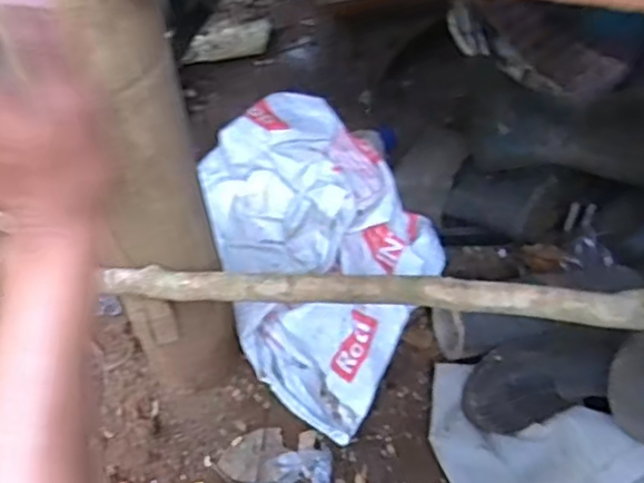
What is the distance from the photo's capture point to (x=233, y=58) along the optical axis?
4.307 ft

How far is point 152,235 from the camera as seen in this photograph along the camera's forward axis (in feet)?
2.039

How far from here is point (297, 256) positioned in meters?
0.854

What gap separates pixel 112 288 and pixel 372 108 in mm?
669

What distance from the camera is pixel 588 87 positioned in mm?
1149

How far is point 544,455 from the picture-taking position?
31.03 inches

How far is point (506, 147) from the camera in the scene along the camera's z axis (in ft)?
3.097

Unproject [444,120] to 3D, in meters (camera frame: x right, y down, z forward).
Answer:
(0.207, -0.204, 1.159)

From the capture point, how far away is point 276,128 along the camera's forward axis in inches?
33.95

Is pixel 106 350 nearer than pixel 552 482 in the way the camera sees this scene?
No

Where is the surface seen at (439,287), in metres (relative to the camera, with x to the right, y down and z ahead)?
(0.104, 0.041, 0.607)

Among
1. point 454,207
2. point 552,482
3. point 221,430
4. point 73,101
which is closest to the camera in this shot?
point 73,101

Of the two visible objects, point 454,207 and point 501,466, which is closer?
point 501,466

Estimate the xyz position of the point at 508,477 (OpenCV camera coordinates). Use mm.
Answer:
(217, 275, 799)

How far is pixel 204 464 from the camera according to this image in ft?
2.781

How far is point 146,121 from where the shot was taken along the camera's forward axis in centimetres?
52.0

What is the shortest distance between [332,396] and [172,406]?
20.7 centimetres

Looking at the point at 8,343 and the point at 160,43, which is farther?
the point at 160,43

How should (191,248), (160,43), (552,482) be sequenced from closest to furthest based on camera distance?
(160,43)
(191,248)
(552,482)

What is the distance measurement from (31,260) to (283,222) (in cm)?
58.0

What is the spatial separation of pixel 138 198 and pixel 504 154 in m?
0.555

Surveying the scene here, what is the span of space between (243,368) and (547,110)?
54.4 cm

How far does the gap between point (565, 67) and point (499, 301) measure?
0.706 meters
